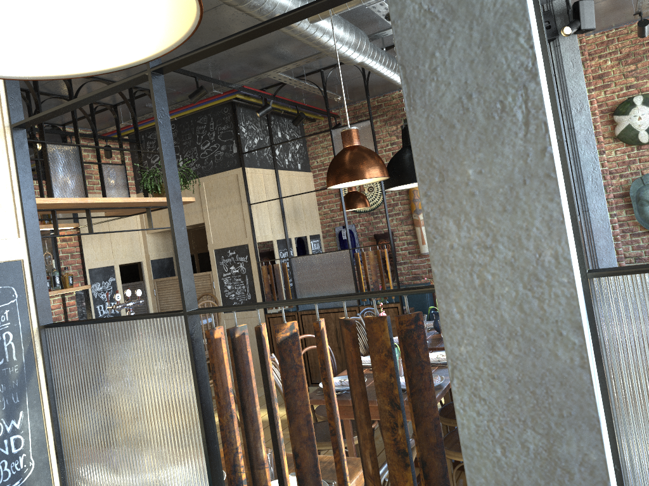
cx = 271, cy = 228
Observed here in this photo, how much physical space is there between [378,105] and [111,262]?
3.95 metres

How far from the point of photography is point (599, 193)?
4.80 metres

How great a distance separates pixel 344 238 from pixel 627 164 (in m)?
3.34

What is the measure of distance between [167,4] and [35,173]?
581 centimetres

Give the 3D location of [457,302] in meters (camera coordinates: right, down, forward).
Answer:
(0.33, 0.13, 1.00)

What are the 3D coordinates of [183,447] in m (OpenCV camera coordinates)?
(-0.24, 0.60, 1.53)

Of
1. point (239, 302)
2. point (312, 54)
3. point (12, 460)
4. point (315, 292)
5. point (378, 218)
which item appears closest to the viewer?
point (12, 460)

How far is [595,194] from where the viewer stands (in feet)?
15.8

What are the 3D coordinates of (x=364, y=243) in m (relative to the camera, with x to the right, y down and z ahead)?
(1.25, 0.20, 7.55)

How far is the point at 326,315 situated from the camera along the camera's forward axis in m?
5.93

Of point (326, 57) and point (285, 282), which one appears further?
point (285, 282)

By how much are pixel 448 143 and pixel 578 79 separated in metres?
4.66

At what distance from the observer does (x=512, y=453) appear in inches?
37.9

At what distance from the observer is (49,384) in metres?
1.80

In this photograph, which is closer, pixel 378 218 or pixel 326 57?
pixel 326 57

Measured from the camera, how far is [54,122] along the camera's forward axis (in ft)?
20.5

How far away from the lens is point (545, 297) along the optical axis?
0.92 m

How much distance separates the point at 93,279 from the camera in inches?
255

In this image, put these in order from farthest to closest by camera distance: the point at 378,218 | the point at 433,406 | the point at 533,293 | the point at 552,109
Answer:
the point at 378,218 > the point at 433,406 > the point at 552,109 > the point at 533,293

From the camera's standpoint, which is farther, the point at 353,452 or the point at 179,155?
the point at 179,155

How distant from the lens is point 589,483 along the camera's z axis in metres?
0.90

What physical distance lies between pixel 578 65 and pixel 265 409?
4245 millimetres

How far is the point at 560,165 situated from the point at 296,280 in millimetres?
5167
